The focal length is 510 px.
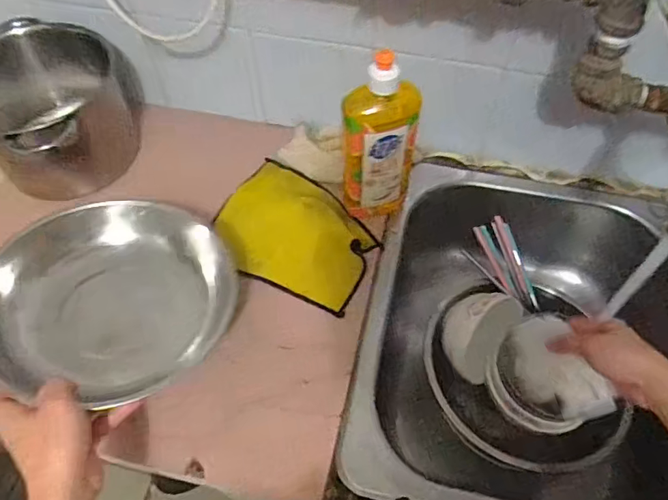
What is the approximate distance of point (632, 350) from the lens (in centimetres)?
42.8

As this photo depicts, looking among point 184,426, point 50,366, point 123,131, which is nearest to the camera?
point 50,366

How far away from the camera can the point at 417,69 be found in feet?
1.867

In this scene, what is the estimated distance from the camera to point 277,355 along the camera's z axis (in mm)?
535

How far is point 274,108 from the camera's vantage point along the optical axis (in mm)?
679

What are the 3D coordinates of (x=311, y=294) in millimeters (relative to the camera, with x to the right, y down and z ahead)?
(-25, 50, 561)

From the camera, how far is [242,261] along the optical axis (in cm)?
58.2

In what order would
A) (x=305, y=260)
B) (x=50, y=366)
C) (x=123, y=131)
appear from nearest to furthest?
(x=50, y=366), (x=305, y=260), (x=123, y=131)

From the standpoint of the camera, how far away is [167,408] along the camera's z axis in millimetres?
496

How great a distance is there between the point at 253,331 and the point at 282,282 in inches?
2.50

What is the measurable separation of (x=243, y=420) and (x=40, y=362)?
0.192 metres

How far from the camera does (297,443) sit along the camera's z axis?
50.2cm

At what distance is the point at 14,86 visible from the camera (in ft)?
1.978

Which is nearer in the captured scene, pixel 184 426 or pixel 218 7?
pixel 184 426

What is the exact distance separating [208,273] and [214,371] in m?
0.109

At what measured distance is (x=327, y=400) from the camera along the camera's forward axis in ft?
1.689

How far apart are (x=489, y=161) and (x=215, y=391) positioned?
1.428 ft

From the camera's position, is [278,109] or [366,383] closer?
[366,383]

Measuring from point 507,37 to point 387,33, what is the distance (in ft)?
0.403

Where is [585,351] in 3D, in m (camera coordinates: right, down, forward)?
(0.234, 0.094, 0.465)

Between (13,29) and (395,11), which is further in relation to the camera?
(13,29)

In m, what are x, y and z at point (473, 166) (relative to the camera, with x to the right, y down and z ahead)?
(0.185, -0.111, 0.665)

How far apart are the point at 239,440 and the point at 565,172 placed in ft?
1.622
